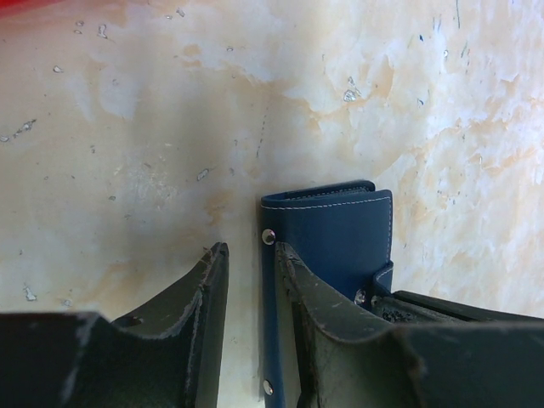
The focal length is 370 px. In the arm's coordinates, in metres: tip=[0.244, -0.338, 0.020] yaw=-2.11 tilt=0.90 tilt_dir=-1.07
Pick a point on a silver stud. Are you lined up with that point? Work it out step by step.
Silver stud: at (269, 235)
Spot straight below the gripper: (236, 246)
Error right in the image ≈ 0.013 m
Error up in the image ≈ 0.004 m
Image right, in the arm's axes = (cos(yaw), sin(yaw)) = (cos(-2.11), sin(-2.11)) = (-0.513, -0.858)
Image up, in the arm's axes = (-sin(yaw), cos(yaw)) = (0.858, -0.513)
Move = error right × image right + error up × image up = 0.013 × (-0.513, -0.858) + 0.004 × (0.858, -0.513) = (-0.003, -0.013) m
New position = tip + move = (0.244, -0.338) + (-0.003, -0.013) = (0.241, -0.351) m
Distance to move = √((-0.003)² + (-0.013)²) = 0.013 m
Lined up (within 0.02 m)? 0.013 < 0.02, so yes
